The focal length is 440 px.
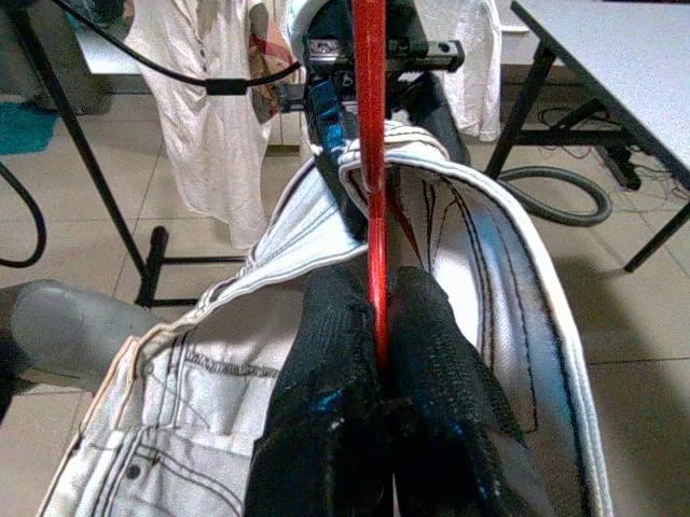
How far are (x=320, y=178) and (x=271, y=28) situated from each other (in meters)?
0.570

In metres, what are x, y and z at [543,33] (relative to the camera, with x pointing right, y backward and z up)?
(0.297, -0.653, 0.334)

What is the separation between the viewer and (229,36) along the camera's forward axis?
0.664 meters

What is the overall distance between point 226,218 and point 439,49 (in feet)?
2.509

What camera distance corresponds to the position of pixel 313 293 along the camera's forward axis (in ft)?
0.266

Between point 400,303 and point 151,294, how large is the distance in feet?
3.269

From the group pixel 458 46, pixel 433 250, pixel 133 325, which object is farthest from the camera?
pixel 133 325

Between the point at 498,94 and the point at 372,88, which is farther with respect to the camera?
the point at 498,94

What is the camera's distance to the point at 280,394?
0.206 feet

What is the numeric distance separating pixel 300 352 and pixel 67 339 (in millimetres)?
279

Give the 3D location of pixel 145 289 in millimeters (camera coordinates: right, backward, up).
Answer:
(-448, -962, -76)

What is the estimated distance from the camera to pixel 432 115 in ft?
0.688

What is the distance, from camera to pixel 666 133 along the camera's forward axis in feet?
1.481

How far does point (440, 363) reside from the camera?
63 millimetres

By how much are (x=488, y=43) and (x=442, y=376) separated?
77.4 centimetres

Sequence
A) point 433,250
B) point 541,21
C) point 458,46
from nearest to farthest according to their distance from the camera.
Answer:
point 433,250 → point 458,46 → point 541,21

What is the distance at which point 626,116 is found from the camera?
48.1cm

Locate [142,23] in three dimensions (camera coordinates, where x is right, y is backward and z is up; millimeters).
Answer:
(-335, -709, 381)

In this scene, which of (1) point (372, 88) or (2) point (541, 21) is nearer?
(1) point (372, 88)

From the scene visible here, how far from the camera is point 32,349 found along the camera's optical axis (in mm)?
279

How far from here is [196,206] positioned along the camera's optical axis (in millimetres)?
896

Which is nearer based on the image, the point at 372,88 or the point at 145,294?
the point at 372,88
